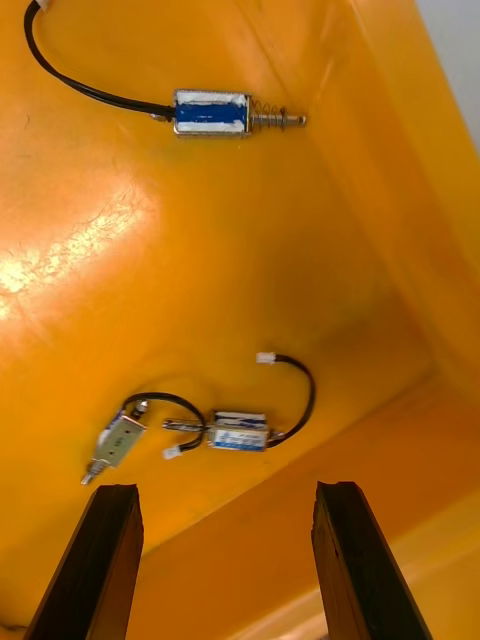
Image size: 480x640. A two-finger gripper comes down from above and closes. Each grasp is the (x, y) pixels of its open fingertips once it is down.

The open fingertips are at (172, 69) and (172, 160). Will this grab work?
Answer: Yes

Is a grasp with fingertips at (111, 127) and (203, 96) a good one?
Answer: No

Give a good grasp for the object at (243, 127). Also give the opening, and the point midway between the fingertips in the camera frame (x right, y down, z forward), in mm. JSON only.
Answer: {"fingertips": [[150, 162], [156, 60]], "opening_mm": 38, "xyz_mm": [-31, -79, 157]}

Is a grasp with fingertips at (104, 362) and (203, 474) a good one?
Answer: Yes

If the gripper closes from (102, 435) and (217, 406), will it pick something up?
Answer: No

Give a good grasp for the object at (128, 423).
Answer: [[140, 369], [177, 466]]

